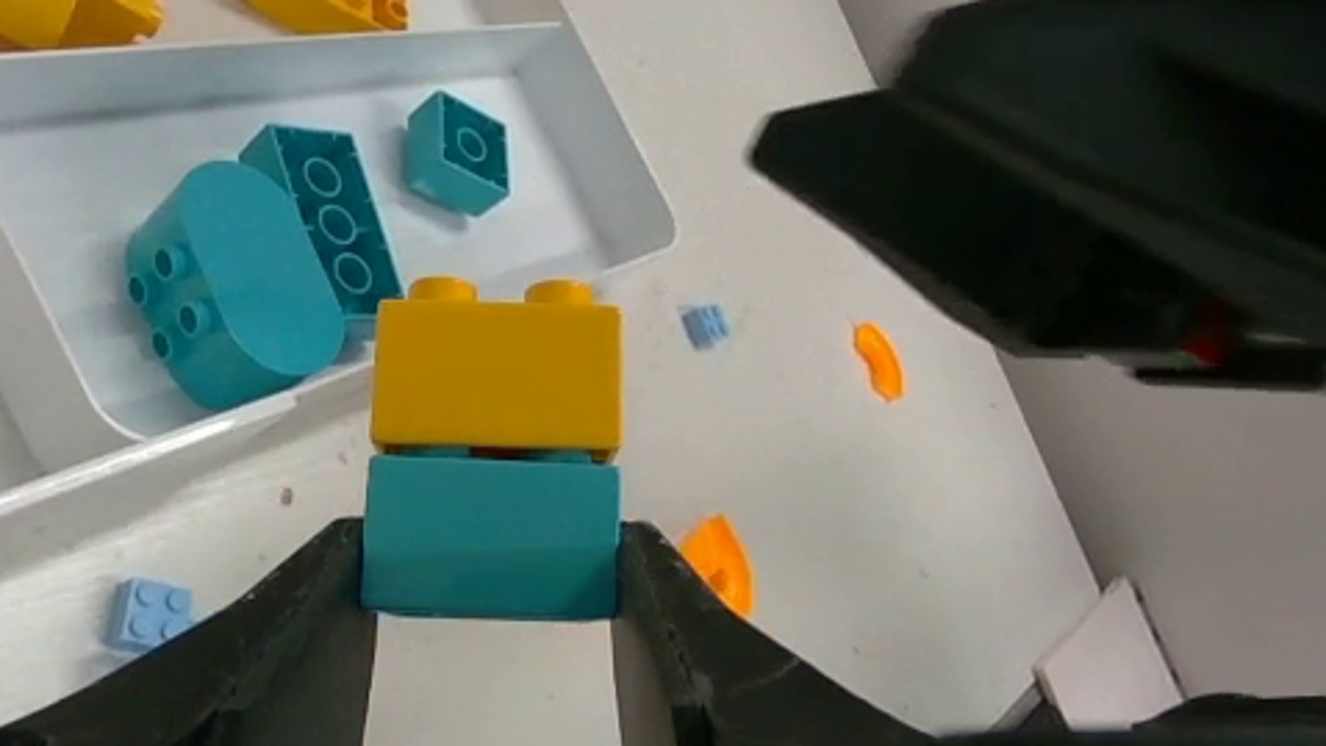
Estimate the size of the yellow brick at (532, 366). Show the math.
True size ~ 3.2 cm
Edge pixels: (377, 360), (621, 370)
Size in the image = sqrt((621 - 377)**2 + (370 - 360)**2) = 244 px
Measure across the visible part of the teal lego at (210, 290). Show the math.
True size ~ 4.6 cm
Edge pixels: (148, 319), (308, 247)
Size in the image = sqrt((308 - 148)**2 + (319 - 247)**2) = 175 px
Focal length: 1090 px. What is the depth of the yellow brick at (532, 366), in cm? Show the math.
Depth = focal length * true size / size in the image = 1090 * 3.2 / 244 = 14.3 cm
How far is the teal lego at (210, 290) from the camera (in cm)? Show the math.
Depth = focal length * true size / size in the image = 1090 * 4.6 / 175 = 28.7 cm
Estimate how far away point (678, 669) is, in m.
0.092
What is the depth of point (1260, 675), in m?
0.704
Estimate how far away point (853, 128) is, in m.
0.226
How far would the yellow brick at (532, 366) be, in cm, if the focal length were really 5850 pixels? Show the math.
Depth = focal length * true size / size in the image = 5850 * 3.2 / 244 = 76.7 cm
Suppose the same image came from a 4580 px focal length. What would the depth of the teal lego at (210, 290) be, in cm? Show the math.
Depth = focal length * true size / size in the image = 4580 * 4.6 / 175 = 120.4 cm
